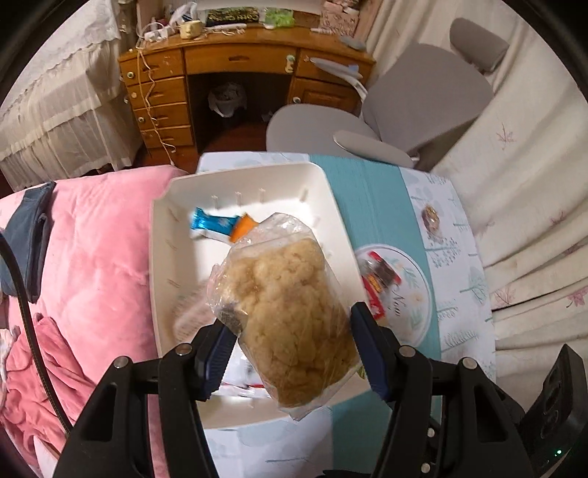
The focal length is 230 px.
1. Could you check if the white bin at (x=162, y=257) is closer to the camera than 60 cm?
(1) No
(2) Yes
(2)
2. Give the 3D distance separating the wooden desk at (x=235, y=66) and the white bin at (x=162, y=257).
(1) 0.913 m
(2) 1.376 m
(1)
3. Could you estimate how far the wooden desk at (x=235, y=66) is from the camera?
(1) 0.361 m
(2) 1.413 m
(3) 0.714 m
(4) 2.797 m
(3)
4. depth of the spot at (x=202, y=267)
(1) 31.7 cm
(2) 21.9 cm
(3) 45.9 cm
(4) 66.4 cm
(1)
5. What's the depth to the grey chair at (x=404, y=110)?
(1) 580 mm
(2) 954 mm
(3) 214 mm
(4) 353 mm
(1)
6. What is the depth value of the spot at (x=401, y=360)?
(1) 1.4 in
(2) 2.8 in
(2)
